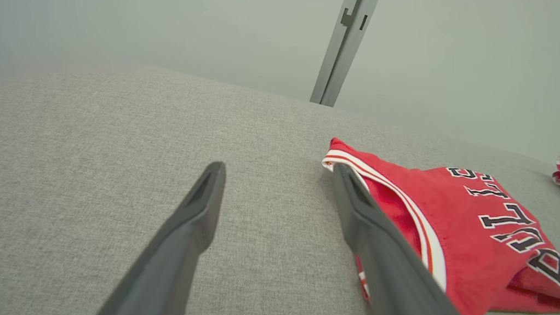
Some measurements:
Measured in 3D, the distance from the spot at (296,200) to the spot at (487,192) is 8 inches.
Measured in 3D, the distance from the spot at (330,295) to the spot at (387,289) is 6 inches.
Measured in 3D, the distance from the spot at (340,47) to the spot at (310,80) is 4 inches.
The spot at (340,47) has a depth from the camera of 28 inches.
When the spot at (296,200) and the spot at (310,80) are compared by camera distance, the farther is the spot at (310,80).
